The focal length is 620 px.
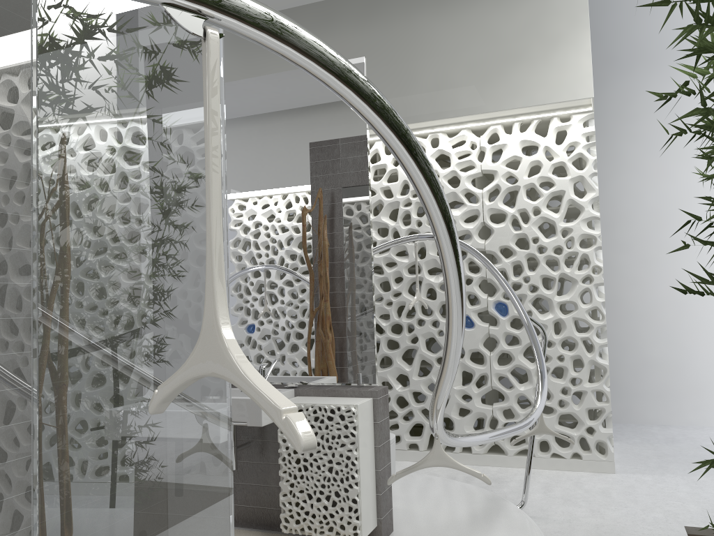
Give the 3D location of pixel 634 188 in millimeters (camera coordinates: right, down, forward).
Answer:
(3301, -948, 7346)

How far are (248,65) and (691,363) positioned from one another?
5877 mm

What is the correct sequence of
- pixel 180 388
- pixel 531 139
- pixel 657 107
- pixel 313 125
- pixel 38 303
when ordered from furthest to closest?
pixel 657 107 → pixel 531 139 → pixel 313 125 → pixel 38 303 → pixel 180 388

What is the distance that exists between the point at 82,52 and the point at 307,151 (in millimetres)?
2343

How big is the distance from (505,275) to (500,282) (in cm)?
220

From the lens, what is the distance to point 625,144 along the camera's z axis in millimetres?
7407

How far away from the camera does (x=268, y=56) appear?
242 inches

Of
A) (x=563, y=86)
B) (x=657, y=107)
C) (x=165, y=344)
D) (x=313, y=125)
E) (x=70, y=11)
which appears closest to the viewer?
(x=70, y=11)

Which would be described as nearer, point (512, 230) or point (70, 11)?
point (70, 11)

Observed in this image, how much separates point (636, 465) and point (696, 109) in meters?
4.12

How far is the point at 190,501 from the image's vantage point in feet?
6.20

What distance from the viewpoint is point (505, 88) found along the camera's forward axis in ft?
17.4

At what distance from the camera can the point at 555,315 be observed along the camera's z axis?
5441 millimetres

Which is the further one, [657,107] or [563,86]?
[657,107]

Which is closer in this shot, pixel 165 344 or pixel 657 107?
pixel 165 344

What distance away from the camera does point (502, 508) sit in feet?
13.1

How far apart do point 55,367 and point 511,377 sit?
15.4 ft

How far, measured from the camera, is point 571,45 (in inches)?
201

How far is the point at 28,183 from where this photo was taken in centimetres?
144

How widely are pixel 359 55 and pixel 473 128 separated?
1265 mm

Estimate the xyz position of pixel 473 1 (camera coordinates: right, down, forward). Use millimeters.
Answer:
(1020, -2337, 5431)

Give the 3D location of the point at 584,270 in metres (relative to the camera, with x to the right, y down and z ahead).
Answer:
(1.99, 0.02, 5.41)

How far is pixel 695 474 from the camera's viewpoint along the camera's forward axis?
16.8 ft
